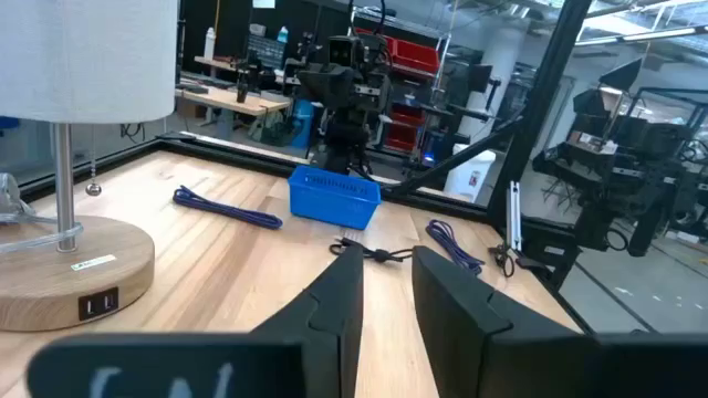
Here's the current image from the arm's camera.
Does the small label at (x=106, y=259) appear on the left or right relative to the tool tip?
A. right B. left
B. left

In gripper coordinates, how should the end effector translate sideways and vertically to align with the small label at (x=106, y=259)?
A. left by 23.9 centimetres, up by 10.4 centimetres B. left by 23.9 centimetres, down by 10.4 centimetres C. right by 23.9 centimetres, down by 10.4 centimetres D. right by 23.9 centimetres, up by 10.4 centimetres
B. left by 23.9 centimetres, down by 10.4 centimetres

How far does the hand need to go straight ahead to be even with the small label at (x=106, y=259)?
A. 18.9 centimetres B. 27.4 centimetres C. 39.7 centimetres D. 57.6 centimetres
A. 18.9 centimetres

